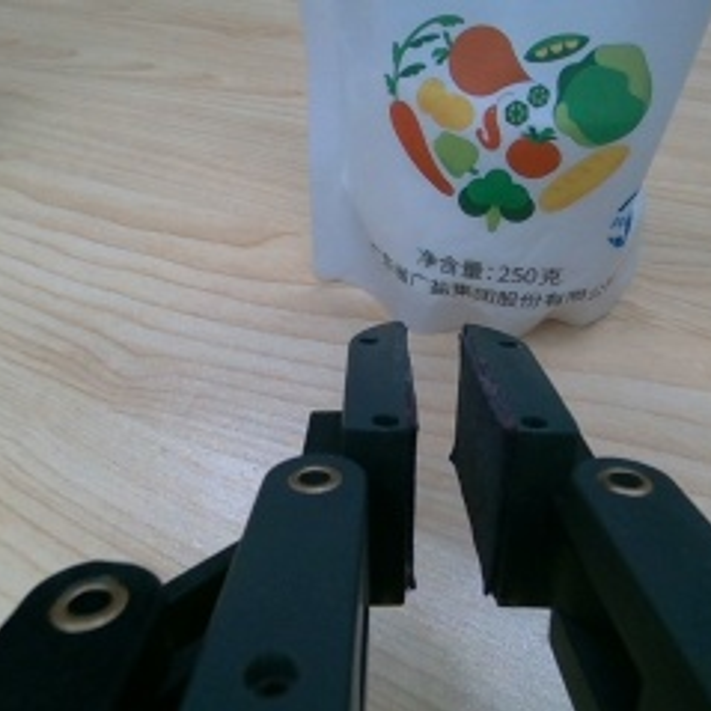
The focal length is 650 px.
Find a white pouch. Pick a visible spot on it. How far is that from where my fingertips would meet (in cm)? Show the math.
Where the fingertips would meet: at (430, 394), depth ≈ 11.2 cm
White pouch: at (492, 105), depth ≈ 13.1 cm
Forward = object depth - fingertip depth = 13.1 - 11.2 = 1.9 cm
Right of the fingertips ≈ 1.4 cm
Down from the fingertips ≈ -5.7 cm
Total distance = √(forward² + right² + down²) = √(1.9² + 1.4² + (-5.7)²) = 6.2 cm
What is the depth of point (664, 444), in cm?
15.5
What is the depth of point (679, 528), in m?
0.063
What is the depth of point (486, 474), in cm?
8.5
